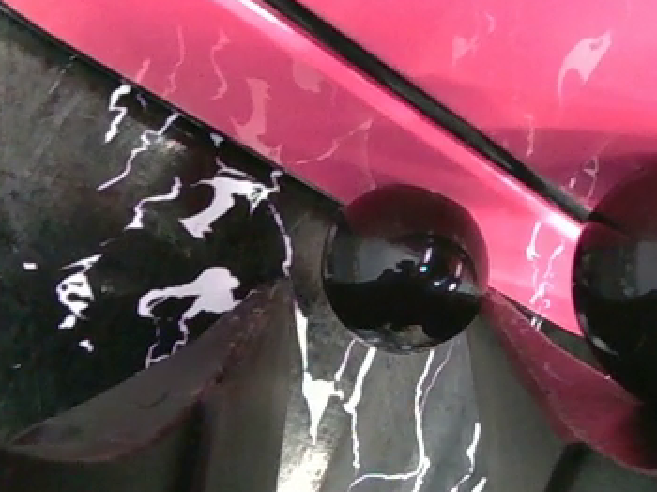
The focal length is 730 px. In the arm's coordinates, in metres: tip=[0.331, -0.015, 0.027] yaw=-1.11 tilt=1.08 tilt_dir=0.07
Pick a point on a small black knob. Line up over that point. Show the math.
Small black knob: pixel (404, 265)
Spot straight below the gripper: (385, 306)
Error right in the image ≈ -0.016 m (as if seen from straight overhead; perspective puts the point's pixel right of the landing spot)
Error up in the image ≈ 0.008 m
Image right, in the arm's axes = (cos(yaw), sin(yaw)) = (cos(-1.11), sin(-1.11)) = (0.445, -0.896)
Image up, in the arm's axes = (-sin(yaw), cos(yaw)) = (0.896, 0.445)
Move = error right * image right + error up * image up = -0.016 * (0.445, -0.896) + 0.008 * (0.896, 0.445) = (0.000, 0.018) m
Target = tip + move = (0.331, -0.015) + (0.000, 0.018) = (0.331, 0.003) m
Distance to move = sqrt(0.000^2 + 0.018^2) = 0.018 m
Lined up before the move (within 0.02 m)? 0.018 < 0.02, so yes
